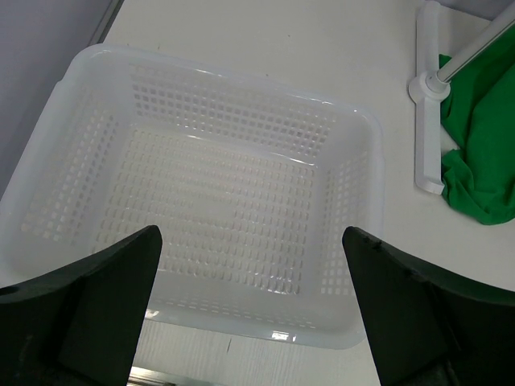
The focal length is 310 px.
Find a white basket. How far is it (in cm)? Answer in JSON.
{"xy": [253, 172], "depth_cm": 42.7}
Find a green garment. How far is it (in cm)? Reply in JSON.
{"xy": [478, 110], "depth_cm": 48.5}
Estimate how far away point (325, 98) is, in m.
0.360
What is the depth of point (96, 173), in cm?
37.2
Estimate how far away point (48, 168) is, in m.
0.302
